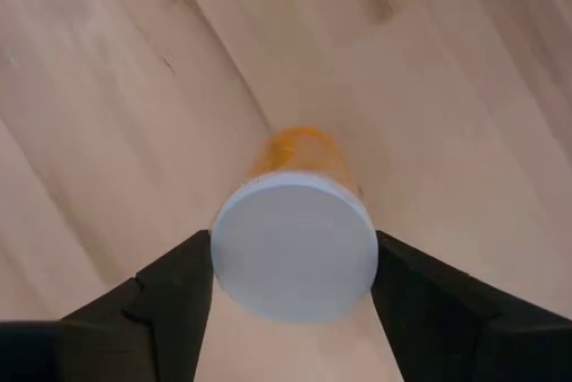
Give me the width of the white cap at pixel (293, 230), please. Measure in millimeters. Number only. 42
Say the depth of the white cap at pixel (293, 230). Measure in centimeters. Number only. 9.2
